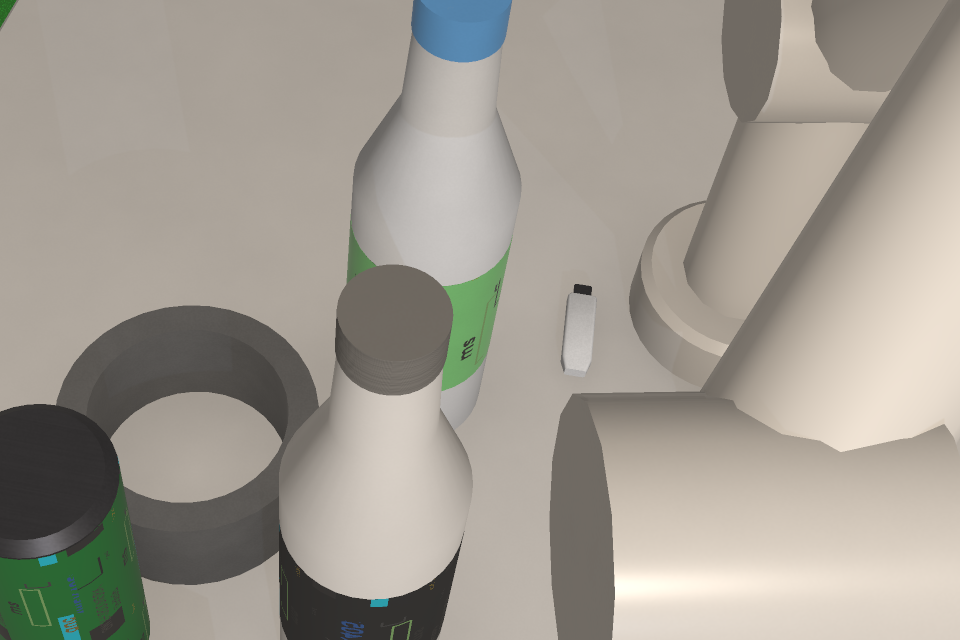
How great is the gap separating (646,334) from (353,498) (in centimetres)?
25.7

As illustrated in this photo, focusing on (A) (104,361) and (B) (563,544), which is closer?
(B) (563,544)

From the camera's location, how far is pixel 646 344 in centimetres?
65.6

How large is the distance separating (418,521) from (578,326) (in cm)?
23.7

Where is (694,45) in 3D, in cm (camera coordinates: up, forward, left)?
(14.3, 77.2, -11.2)

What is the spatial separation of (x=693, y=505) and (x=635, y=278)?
38.5 cm

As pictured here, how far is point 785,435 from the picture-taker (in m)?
0.29

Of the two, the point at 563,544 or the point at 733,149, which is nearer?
the point at 563,544

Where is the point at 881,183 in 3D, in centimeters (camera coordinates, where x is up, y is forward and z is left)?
(2.8, 30.7, -8.3)

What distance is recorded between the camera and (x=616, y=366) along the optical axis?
65.6cm

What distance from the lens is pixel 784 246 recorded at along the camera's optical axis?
0.59 metres

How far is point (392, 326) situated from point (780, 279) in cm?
10.8

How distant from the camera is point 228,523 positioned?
1.778 ft

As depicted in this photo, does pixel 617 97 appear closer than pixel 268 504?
No

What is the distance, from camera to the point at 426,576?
45.9 centimetres

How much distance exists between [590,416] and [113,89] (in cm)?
48.0

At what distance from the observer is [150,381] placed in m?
0.61

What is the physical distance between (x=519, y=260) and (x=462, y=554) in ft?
0.49

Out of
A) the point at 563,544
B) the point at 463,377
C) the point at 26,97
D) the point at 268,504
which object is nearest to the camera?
the point at 563,544

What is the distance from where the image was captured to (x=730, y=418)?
29.6 cm

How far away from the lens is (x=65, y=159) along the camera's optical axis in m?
0.69

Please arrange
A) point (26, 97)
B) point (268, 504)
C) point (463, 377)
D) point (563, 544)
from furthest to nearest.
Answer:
point (26, 97)
point (463, 377)
point (268, 504)
point (563, 544)

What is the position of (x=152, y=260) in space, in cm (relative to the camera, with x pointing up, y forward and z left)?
(2.7, 66.0, 14.6)
